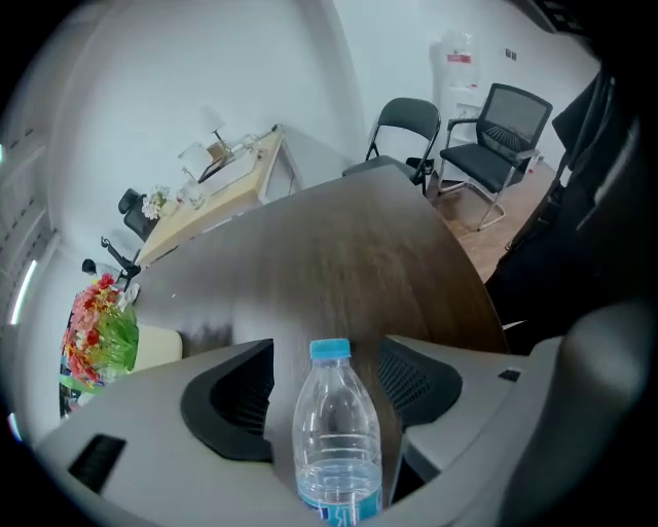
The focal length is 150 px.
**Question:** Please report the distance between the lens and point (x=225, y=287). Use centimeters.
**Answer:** Depth: 25.0 cm.

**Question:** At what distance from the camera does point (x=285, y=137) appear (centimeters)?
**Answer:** About 103.8 cm.

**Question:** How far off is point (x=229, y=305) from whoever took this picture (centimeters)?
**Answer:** Maybe 22.9 cm.

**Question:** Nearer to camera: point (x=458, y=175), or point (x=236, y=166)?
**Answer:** The closer one is point (x=236, y=166).

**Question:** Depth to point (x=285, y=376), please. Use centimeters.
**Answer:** 16.1 cm or so.

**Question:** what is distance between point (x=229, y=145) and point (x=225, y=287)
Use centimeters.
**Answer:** Best guess: 141.7 cm.

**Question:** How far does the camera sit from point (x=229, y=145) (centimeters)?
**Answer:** Approximately 98.6 cm.

